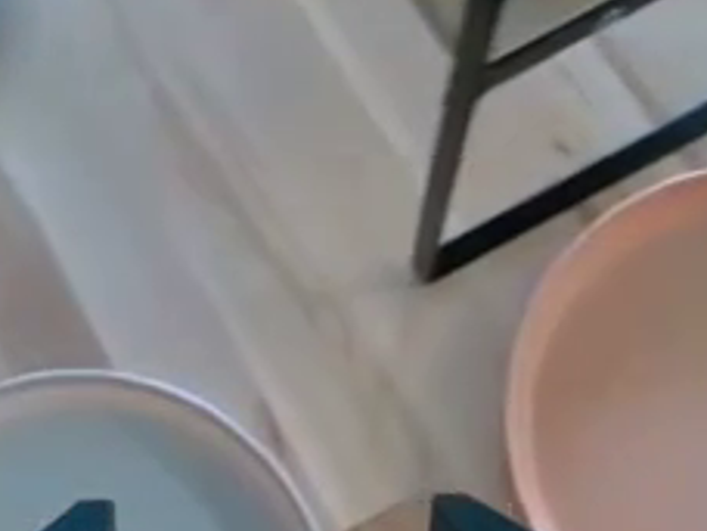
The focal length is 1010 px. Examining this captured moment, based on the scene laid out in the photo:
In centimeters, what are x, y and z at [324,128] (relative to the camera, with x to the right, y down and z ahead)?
(-1.3, -5.3, 40.6)

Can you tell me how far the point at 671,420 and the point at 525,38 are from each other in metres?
0.184

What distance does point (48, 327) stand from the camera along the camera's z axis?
373mm

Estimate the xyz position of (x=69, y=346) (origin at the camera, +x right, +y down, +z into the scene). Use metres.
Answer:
(-0.108, 0.030, 0.371)

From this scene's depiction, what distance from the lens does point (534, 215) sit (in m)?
0.396

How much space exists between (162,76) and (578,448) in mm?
215

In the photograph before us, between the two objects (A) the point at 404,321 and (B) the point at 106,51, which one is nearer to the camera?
(A) the point at 404,321

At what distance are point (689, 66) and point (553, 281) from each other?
0.111 meters

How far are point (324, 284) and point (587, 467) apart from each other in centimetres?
11.4

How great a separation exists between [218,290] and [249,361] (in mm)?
30

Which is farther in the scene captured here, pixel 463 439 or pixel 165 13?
pixel 165 13

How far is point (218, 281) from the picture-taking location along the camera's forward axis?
38.2cm

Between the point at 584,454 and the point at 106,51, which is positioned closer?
the point at 584,454

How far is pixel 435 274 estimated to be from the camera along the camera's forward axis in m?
0.385

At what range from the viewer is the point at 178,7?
16.59 inches

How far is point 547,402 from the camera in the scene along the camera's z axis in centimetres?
37.3

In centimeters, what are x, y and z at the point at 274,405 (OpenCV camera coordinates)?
(-3.0, 5.2, 36.8)

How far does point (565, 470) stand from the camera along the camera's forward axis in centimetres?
36.6

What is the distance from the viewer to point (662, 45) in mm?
424

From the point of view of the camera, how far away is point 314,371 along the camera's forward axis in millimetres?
373

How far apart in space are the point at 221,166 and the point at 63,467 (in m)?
0.132
